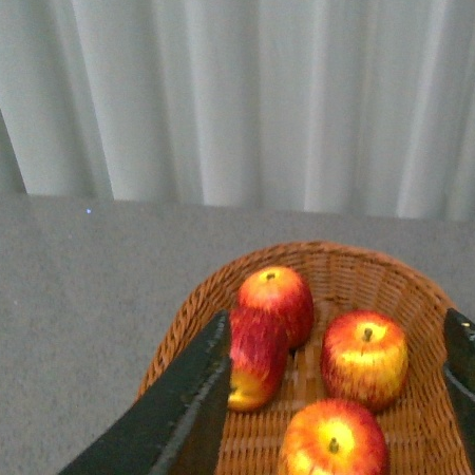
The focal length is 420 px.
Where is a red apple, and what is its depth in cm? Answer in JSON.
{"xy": [277, 289], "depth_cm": 35.6}
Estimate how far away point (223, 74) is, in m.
0.58
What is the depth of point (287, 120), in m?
0.61
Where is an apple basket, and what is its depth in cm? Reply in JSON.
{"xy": [347, 277], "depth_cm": 43.1}
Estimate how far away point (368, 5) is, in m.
0.53
